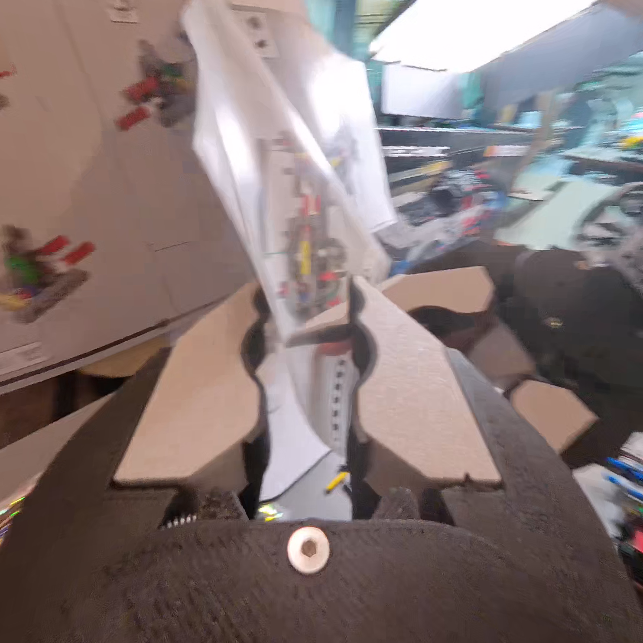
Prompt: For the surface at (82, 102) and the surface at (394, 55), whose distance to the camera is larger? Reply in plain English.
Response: The surface at (394, 55) is more distant.

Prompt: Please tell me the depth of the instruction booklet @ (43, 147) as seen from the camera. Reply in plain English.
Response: Around 151mm.

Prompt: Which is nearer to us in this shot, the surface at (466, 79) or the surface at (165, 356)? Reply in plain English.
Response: Going with the surface at (165, 356).

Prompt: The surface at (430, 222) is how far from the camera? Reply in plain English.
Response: Roughly 585mm from the viewpoint.

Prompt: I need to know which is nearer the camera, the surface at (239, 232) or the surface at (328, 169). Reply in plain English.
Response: The nearer one is the surface at (239, 232).

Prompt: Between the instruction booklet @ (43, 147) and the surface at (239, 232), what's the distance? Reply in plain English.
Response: I get 121mm.

